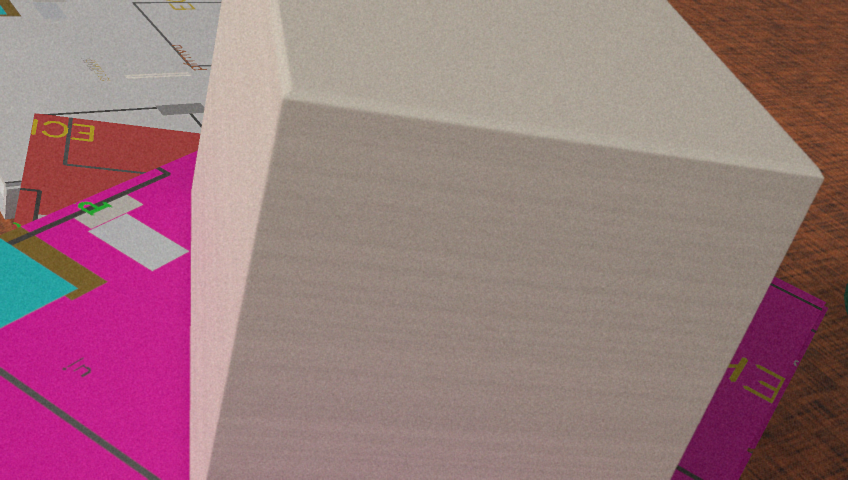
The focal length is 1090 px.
**Which one's further back, point <671, 444> or point <333, 115>?
[A] point <671, 444>
[B] point <333, 115>**
[A]

**Which one's further back, point <791, 315> or point <323, 79>?
[A] point <791, 315>
[B] point <323, 79>**
[A]

**Where along the depth axis is point <628, 339>, counting from the camera?
[A] 12.8 cm
[B] 27.6 cm**
[A]

